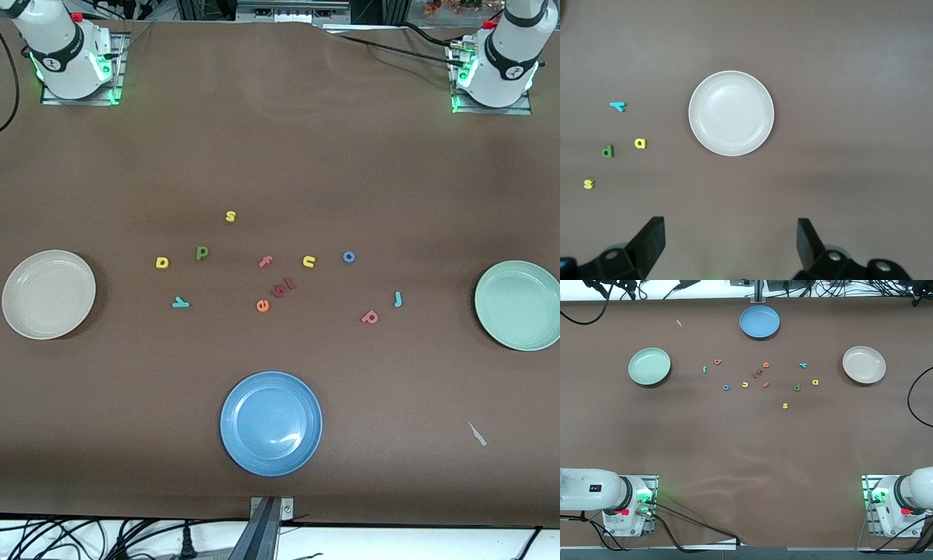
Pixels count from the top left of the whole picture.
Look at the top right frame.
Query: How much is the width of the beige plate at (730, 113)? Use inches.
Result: That'd be about 7.8 inches.
